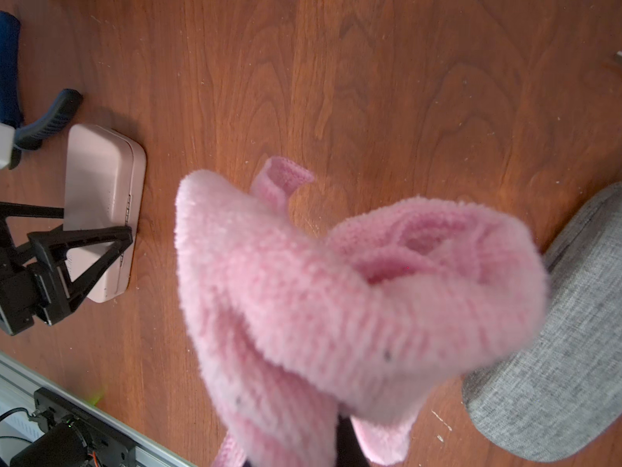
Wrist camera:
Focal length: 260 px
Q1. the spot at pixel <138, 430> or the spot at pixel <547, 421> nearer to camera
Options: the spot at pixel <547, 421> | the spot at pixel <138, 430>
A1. the spot at pixel <547, 421>

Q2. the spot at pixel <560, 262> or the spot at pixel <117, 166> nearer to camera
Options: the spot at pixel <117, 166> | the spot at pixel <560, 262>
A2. the spot at pixel <560, 262>

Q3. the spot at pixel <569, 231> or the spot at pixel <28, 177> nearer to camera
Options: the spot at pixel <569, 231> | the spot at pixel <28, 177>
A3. the spot at pixel <569, 231>

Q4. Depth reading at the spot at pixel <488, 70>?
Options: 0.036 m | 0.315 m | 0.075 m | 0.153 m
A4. 0.153 m

